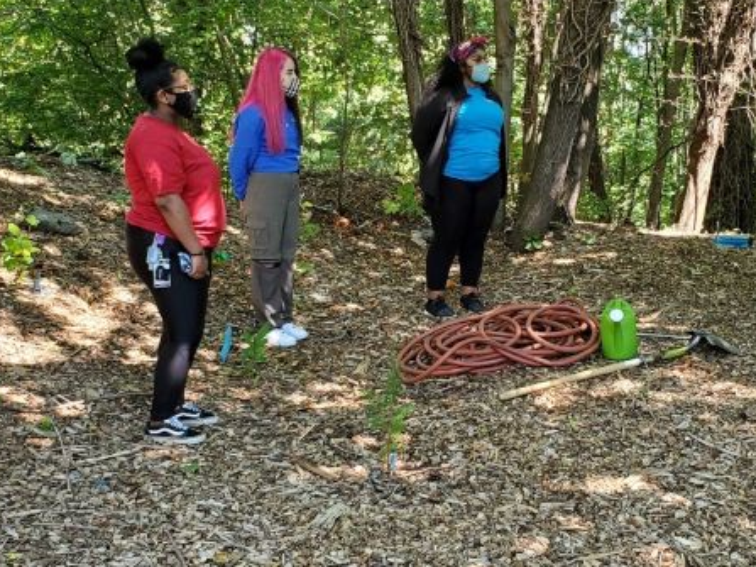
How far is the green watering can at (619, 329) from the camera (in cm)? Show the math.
Endpoints: (616, 298), (621, 361)
Real size ~ 31.6 cm
Size in the image = sqrt((621 - 616)**2 + (361 - 298)**2) = 63 px
Focal length ~ 890 px
Distance = focal length * real size / size in the image = 890 * 31.6 / 63 = 446.4 cm
